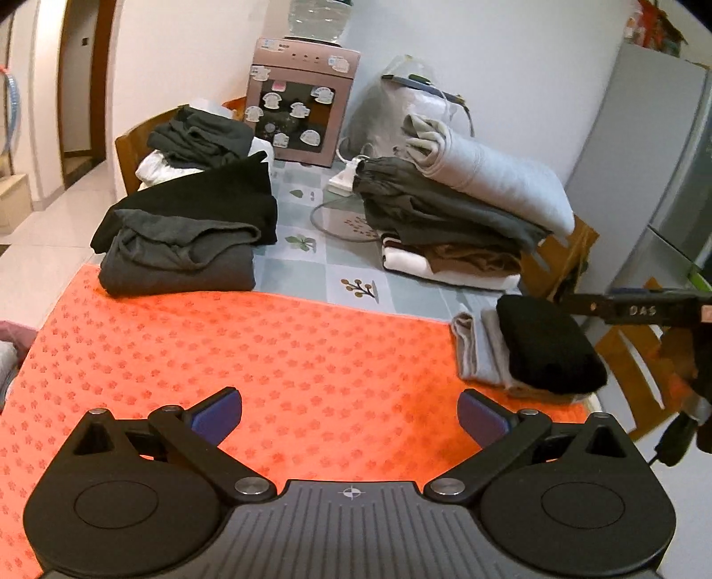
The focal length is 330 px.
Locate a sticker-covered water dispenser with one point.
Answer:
(302, 103)

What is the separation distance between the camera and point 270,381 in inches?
13.92

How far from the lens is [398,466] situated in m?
0.312

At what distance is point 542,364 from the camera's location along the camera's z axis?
347 mm

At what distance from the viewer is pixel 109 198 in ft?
6.350

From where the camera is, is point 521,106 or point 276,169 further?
point 521,106

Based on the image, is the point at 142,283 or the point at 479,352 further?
the point at 479,352

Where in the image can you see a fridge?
[667, 178]

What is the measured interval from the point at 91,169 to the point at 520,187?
137.69 inches

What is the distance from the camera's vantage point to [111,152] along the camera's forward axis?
3.053ft

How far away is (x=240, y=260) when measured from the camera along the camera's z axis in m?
0.413

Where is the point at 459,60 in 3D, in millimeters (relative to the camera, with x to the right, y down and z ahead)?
(367, -850, 858)

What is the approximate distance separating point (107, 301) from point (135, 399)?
157mm

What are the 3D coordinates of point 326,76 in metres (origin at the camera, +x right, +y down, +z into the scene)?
(-0.064, -0.599, 0.703)

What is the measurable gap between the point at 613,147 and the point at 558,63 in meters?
0.400

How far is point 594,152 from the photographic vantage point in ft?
3.326

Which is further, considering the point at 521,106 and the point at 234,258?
the point at 521,106

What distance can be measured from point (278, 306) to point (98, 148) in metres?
3.678

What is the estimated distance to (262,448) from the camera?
29.3cm
